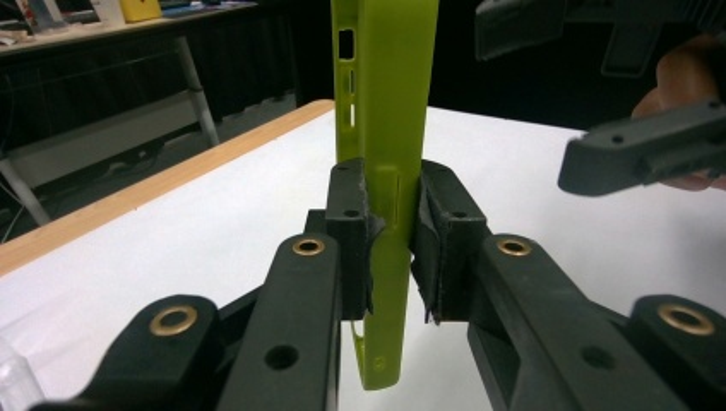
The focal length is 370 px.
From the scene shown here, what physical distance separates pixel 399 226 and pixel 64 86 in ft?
5.824

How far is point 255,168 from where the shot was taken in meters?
0.450

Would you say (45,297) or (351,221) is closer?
(351,221)

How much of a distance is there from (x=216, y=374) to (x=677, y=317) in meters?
0.076

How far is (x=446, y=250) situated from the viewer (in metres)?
0.083

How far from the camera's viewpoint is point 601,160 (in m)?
0.104

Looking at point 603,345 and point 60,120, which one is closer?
point 603,345

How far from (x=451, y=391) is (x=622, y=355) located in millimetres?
184

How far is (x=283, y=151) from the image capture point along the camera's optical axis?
482 millimetres

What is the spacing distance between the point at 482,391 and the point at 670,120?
0.169m

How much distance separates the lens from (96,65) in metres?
1.464

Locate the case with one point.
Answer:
(387, 129)

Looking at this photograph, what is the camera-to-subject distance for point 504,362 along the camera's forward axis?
0.242 feet

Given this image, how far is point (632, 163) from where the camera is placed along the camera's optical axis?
0.107 meters

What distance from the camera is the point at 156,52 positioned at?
163.4cm

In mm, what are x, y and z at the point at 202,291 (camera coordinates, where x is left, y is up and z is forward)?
(124, -67, 287)

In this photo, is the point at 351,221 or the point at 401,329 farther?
the point at 401,329

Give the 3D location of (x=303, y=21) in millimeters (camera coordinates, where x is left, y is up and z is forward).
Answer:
(213, 665, 1333)
